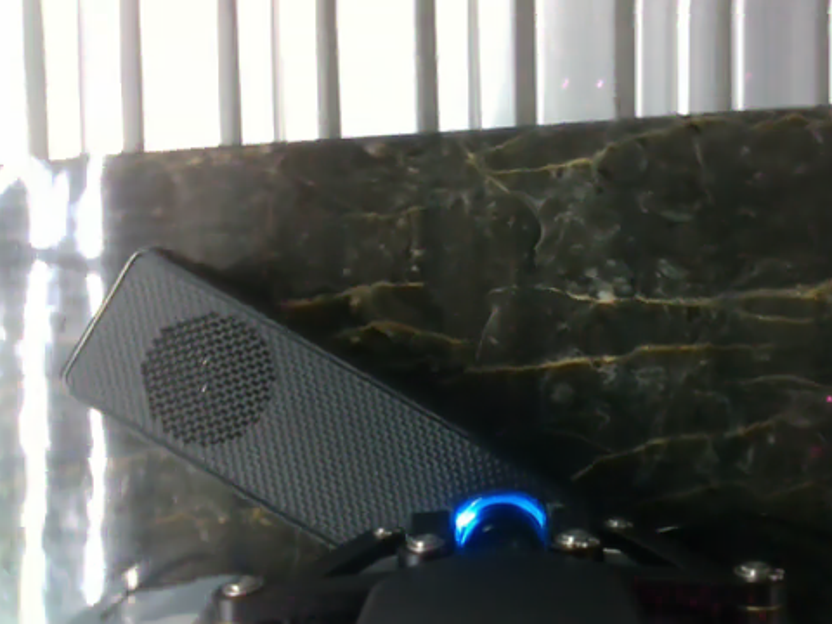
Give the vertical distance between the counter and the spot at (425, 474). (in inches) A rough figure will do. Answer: 2 inches
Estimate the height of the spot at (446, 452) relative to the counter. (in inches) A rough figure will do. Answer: 2 inches
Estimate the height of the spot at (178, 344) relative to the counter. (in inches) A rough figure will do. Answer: 2 inches
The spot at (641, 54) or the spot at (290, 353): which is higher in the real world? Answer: The spot at (290, 353)
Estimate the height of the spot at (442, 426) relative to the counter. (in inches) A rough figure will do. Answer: 2 inches
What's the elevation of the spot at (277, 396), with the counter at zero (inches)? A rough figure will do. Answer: 2 inches
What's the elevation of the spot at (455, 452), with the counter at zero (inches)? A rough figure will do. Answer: 2 inches
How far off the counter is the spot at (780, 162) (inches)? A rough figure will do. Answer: 0 inches
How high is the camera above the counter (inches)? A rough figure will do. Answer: 12 inches
